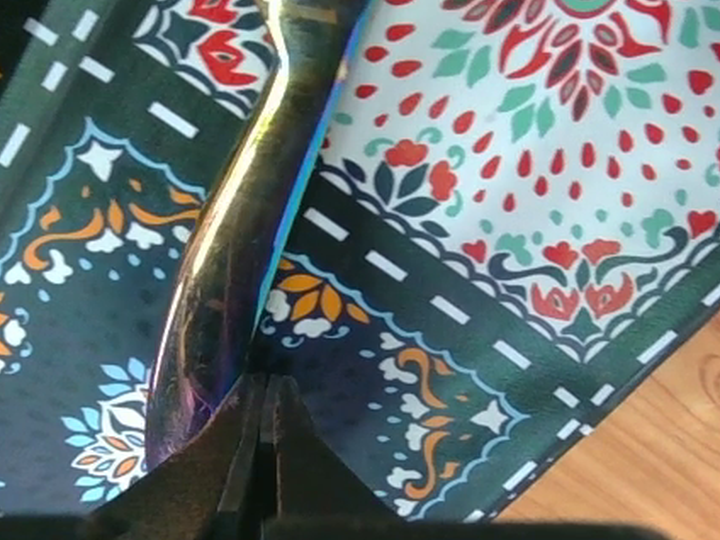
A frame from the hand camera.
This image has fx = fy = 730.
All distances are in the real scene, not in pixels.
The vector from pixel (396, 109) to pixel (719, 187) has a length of 6.1 centimeters.
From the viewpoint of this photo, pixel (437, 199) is 13.4 centimeters away.
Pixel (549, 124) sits 13.1 centimeters from the camera.
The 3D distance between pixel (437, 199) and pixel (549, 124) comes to 2.3 centimeters.
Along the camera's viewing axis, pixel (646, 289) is 14.5 centimeters out.
